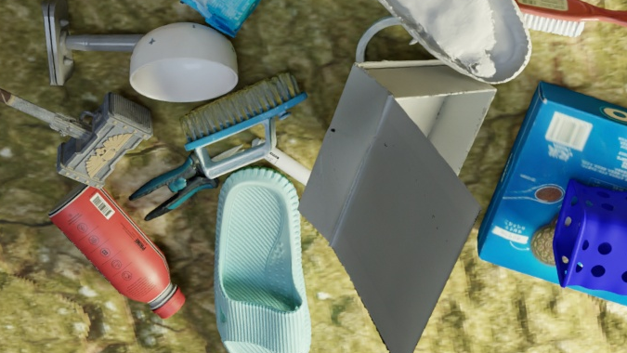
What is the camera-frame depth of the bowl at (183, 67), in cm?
85.8
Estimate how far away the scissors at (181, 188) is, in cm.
94.0
